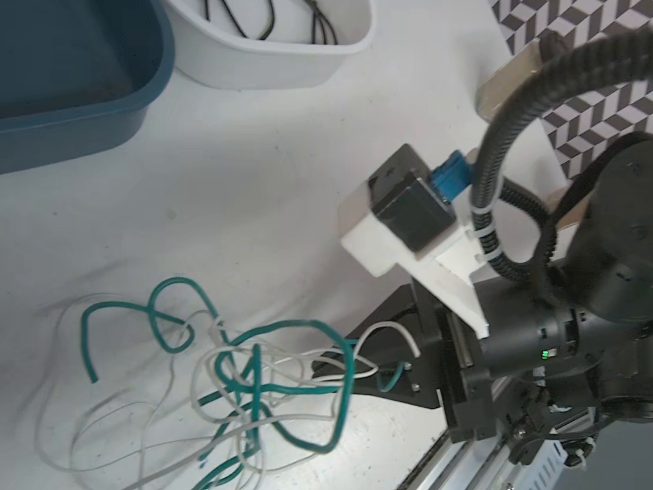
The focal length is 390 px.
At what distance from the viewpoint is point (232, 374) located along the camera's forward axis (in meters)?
0.28

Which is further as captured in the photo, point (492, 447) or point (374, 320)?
point (492, 447)

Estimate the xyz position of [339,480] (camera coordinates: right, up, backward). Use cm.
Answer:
(1.0, -17.0, -28.9)

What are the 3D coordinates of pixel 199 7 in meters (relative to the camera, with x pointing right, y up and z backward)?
(-0.090, 0.168, -0.360)

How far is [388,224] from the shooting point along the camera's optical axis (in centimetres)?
15.9

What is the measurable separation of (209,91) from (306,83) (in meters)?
0.08

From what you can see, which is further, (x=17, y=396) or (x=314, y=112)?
(x=314, y=112)

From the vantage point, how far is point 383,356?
199 mm

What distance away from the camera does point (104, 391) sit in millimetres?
253

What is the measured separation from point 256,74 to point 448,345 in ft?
0.80

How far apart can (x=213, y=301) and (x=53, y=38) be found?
0.17m

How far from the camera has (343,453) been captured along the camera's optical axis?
0.977 feet

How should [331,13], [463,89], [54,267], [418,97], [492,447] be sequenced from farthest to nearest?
[463,89]
[418,97]
[331,13]
[492,447]
[54,267]

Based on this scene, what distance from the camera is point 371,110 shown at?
423mm

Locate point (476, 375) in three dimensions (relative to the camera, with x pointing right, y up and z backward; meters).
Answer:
(0.073, -0.060, -0.177)

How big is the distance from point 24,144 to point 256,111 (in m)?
0.16

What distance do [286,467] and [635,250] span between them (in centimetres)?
25.3

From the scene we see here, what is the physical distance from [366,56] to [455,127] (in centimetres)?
13.1

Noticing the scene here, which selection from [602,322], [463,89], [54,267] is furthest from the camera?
[463,89]

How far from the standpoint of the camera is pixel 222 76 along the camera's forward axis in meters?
0.33

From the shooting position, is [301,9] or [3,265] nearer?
[3,265]

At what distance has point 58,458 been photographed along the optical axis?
23.4cm

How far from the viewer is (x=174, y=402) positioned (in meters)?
0.27
